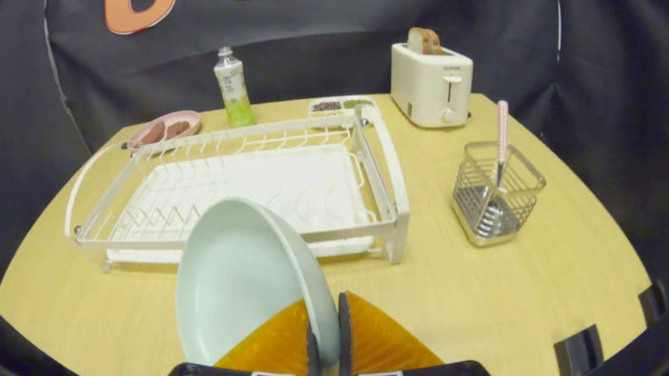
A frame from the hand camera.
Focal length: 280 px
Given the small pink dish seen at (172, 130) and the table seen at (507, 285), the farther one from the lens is the small pink dish.
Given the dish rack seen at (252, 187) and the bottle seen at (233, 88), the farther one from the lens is the bottle.
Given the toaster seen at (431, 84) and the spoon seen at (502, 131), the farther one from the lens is the toaster.
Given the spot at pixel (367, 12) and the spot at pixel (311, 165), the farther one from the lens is the spot at pixel (367, 12).
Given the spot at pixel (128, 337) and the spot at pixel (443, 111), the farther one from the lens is the spot at pixel (443, 111).
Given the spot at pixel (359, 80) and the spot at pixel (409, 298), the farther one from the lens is the spot at pixel (359, 80).
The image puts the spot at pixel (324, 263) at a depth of 0.295m.
